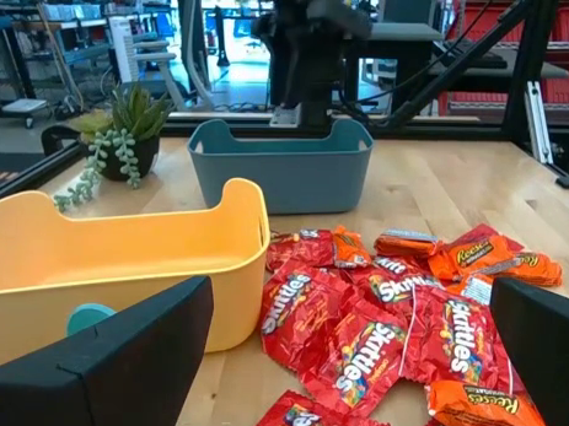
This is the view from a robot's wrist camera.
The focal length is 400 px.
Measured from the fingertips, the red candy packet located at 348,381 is 159 mm away.
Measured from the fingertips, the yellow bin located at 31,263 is 326 mm away.
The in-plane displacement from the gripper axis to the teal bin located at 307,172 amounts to 27 mm left and 36 mm down.
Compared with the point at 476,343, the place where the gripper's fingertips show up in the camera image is higher.
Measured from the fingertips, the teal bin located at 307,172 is 324 mm away.
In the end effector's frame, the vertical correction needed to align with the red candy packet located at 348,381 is 121 mm down.
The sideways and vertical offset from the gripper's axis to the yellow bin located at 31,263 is 249 mm left and 83 mm down.
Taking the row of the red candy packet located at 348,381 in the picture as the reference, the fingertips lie above it.
